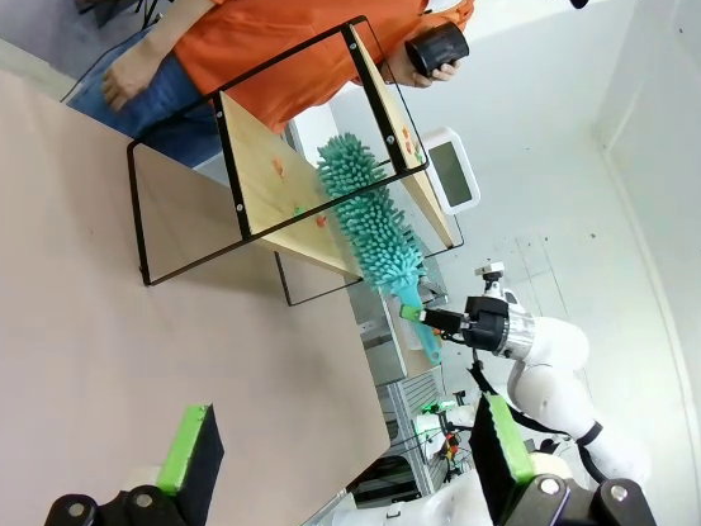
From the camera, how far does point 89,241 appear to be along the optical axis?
1.489 ft

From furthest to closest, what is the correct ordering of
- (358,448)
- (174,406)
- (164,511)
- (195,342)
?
(358,448) → (195,342) → (174,406) → (164,511)

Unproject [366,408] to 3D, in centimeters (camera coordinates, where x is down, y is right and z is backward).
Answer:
(35.7, 4.2, -108.3)

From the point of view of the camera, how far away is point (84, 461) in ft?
1.10

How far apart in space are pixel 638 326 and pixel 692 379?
0.72 meters

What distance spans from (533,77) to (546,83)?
0.518ft

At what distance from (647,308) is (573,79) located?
2.11 metres

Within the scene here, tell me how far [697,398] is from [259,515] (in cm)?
412.5

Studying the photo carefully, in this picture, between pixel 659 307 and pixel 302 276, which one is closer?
pixel 302 276

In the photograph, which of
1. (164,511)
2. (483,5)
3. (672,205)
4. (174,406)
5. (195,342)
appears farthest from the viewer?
(672,205)

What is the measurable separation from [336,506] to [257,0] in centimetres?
108.2

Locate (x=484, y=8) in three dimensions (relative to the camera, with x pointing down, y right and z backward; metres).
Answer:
(-1.437, 0.752, -2.226)

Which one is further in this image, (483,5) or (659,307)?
(659,307)

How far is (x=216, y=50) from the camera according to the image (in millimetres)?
739

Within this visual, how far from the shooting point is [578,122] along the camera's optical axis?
3.59 metres

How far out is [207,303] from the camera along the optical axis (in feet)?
2.08

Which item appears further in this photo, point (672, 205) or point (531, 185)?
point (531, 185)

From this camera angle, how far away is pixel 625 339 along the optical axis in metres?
3.58

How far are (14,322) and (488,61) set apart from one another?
2.98m

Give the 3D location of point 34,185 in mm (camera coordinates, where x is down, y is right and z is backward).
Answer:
(-88, -331, -399)

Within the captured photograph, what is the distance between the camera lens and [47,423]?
31.9 centimetres

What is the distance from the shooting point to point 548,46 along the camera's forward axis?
256.9cm

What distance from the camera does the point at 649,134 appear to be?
2758 millimetres
